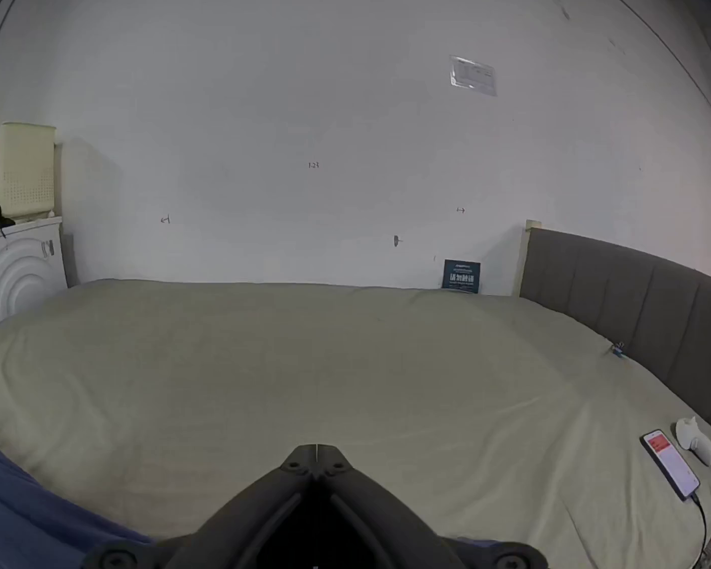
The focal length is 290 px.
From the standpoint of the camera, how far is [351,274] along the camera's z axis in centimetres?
116.7

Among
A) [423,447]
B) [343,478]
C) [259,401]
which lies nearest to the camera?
[343,478]

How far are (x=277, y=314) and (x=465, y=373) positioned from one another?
488 millimetres

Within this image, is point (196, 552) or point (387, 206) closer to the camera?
point (196, 552)

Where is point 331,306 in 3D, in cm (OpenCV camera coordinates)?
(-7.0, 6.4, 83.1)

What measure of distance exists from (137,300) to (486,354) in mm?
1026

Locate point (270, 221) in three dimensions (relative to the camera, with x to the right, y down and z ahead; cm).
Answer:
(-32.9, -25.4, 108.5)

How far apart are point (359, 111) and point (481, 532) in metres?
1.239

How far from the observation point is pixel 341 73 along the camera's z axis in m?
0.965

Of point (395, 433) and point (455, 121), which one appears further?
point (455, 121)

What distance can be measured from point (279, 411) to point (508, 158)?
1320 millimetres

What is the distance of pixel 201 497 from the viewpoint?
0.662 feet

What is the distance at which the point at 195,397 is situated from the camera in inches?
13.93

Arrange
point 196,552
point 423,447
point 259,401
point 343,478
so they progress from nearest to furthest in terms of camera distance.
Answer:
point 196,552, point 343,478, point 423,447, point 259,401

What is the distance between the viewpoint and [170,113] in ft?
3.009

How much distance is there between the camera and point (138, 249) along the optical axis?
1.040 metres

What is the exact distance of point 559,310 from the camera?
86.7 centimetres

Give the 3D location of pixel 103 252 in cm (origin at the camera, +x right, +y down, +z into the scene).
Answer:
(-119.6, -19.9, 101.6)

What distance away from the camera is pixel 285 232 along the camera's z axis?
3.610 feet

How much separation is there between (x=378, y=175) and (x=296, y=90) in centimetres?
47.9

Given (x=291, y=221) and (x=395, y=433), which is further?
(x=291, y=221)

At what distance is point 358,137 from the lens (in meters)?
1.041

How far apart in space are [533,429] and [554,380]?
185 mm
